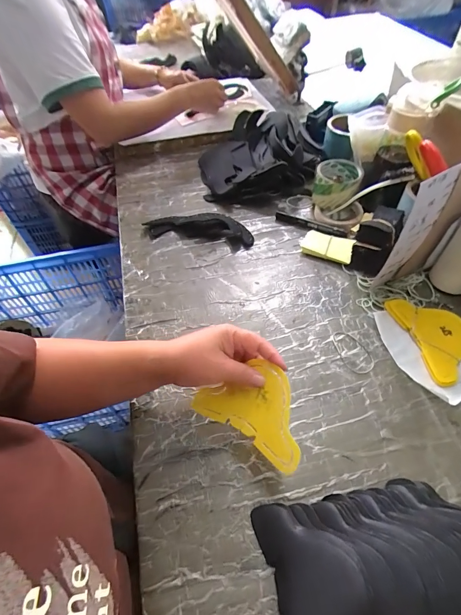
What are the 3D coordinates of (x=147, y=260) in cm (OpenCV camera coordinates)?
(-15.0, -8.5, 58.9)

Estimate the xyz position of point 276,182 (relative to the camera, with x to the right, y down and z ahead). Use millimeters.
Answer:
(94, -259, 673)

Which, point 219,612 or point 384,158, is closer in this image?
point 219,612

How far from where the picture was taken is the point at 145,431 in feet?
1.327

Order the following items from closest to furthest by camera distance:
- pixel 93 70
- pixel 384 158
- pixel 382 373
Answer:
pixel 382 373 → pixel 384 158 → pixel 93 70

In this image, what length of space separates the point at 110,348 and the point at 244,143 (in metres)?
0.603

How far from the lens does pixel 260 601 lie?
0.307 m

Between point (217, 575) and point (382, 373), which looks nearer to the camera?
point (217, 575)

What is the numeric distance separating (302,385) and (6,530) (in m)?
0.340

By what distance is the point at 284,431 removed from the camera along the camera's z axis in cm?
33.5

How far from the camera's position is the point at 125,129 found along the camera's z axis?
78.3cm

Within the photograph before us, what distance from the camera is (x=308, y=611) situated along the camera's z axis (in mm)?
294

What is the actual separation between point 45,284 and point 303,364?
0.789m

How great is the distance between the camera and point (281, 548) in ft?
1.072

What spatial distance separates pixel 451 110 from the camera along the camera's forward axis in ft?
1.715

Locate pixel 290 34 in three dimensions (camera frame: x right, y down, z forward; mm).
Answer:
(154, -701, 835)

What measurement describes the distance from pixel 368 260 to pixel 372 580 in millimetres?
415

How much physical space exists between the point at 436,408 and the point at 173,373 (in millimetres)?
337

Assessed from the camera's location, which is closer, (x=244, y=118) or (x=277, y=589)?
(x=277, y=589)

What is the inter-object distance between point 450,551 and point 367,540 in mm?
69

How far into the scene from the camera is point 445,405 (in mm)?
418

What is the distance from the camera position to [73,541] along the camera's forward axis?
22.5 centimetres

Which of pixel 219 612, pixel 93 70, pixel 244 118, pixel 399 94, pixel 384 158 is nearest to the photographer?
pixel 219 612
